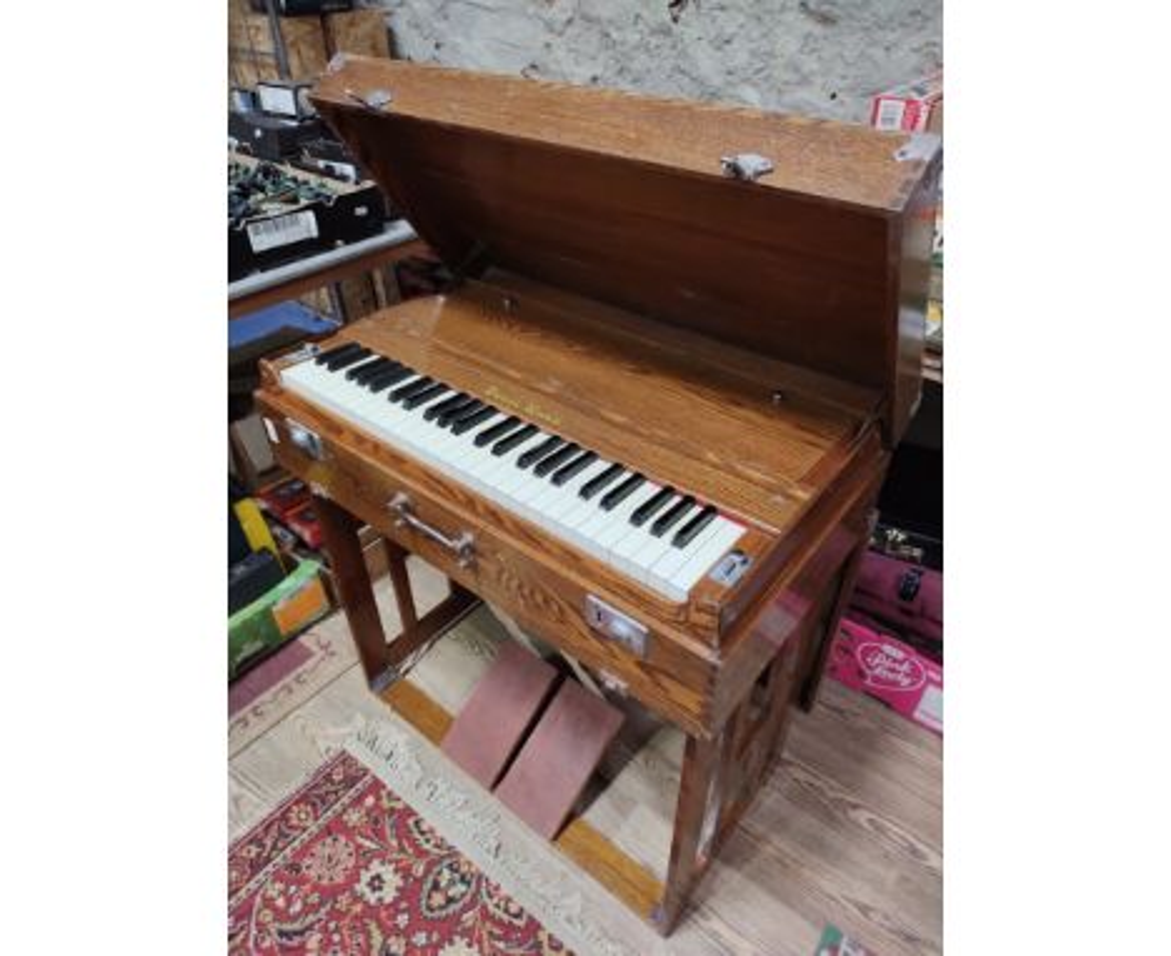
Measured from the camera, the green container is 153 cm away.
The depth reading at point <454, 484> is 96 cm.
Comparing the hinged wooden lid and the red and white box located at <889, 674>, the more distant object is the red and white box.
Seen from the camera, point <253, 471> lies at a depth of 165 cm.
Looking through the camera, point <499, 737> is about 134 cm away.
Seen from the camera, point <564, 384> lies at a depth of 108 cm.
